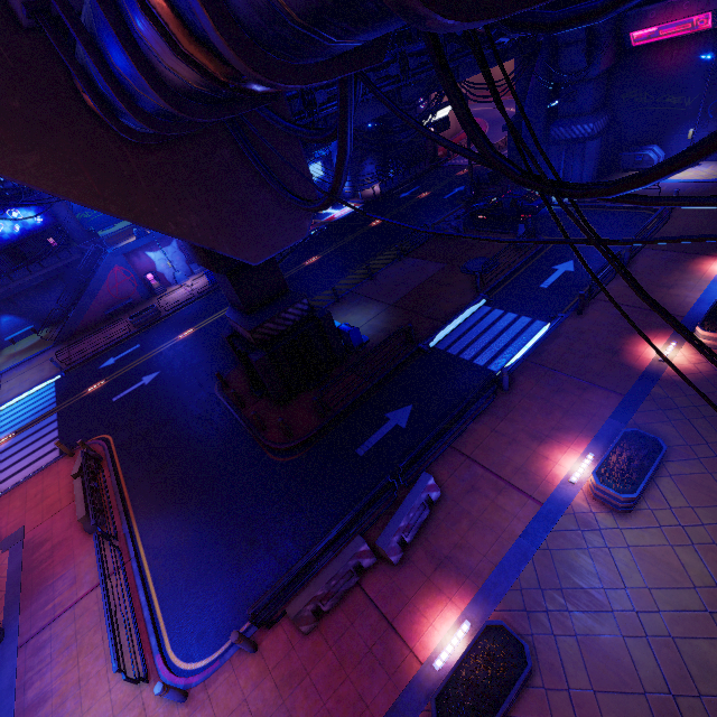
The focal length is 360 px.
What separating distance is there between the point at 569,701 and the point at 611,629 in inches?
66.6

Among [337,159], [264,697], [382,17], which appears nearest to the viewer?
[382,17]

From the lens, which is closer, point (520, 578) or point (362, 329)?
point (520, 578)

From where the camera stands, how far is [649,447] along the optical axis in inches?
377

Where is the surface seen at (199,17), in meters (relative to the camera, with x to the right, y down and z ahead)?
(-1.04, -2.24, 2.35)

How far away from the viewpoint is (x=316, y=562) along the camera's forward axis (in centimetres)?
1038

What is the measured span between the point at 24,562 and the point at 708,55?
131ft

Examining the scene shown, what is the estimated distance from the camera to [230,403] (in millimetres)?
17328

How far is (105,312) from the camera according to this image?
30875mm

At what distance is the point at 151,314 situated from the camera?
92.2 ft

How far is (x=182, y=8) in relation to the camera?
2730 mm

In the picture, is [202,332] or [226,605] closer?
[226,605]

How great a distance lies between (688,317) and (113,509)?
2342 cm

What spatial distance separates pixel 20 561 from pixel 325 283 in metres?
20.3

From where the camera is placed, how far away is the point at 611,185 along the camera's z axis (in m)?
2.64

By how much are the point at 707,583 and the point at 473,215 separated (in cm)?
2415

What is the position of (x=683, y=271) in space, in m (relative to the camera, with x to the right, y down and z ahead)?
(14.26, -3.80, 15.70)

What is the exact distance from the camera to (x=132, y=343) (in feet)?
87.0

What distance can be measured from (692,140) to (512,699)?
104 ft

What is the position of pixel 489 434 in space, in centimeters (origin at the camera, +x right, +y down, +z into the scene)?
(441, 255, 1211)

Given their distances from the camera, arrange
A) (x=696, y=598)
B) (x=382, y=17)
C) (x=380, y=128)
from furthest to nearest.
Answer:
(x=380, y=128), (x=696, y=598), (x=382, y=17)

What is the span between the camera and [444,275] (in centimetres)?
2127

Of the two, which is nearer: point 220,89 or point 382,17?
point 382,17
